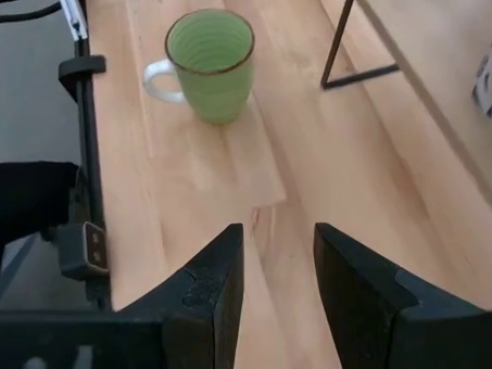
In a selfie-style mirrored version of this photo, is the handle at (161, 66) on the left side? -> no
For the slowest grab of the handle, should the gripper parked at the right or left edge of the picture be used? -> right
